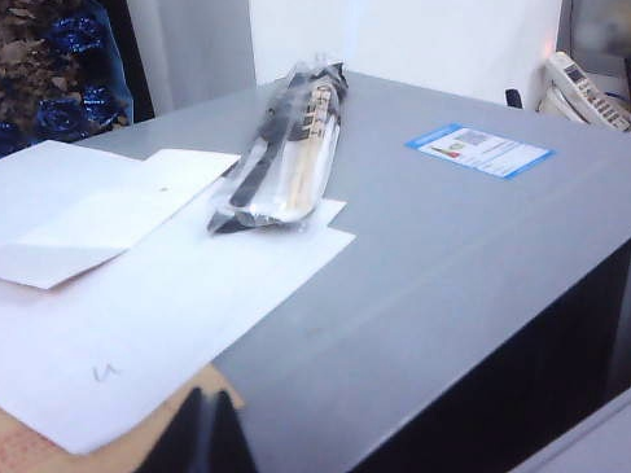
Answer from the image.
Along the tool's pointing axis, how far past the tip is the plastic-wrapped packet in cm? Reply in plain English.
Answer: Counting only the direction the gripper points, the plastic-wrapped packet is ahead of the jaw tips by 17.7 centimeters.
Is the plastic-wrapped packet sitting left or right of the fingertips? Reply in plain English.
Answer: From the hand's current position, the plastic-wrapped packet is to the right.
